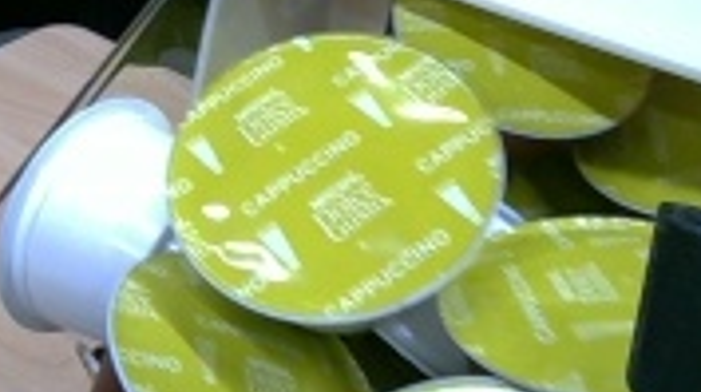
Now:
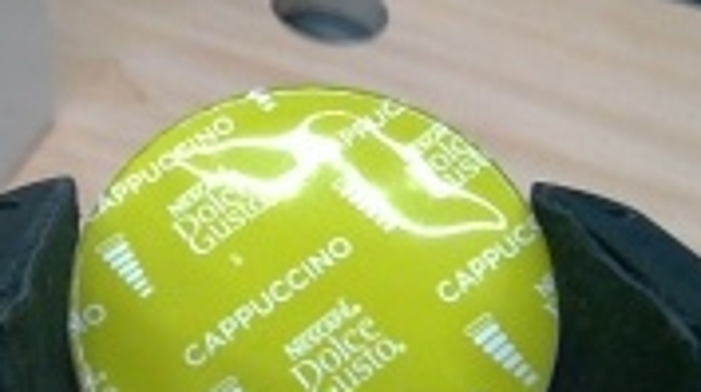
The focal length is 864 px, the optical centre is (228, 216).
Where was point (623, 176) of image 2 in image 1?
out of view
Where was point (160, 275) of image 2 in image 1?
moved
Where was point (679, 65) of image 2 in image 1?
out of view
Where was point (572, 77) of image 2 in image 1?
out of view
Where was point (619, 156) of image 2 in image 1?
out of view
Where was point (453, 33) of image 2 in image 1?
out of view
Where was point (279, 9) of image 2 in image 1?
out of view
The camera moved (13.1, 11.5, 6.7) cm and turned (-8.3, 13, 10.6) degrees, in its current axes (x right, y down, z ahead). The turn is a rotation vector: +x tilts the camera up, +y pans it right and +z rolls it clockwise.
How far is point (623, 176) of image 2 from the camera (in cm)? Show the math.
Same point in image 1: out of view, so can't triangulate
Depth ≈ 30.9 cm
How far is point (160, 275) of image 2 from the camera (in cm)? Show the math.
Same point in image 1: it moved, so can't triangulate
Depth ≈ 8.3 cm
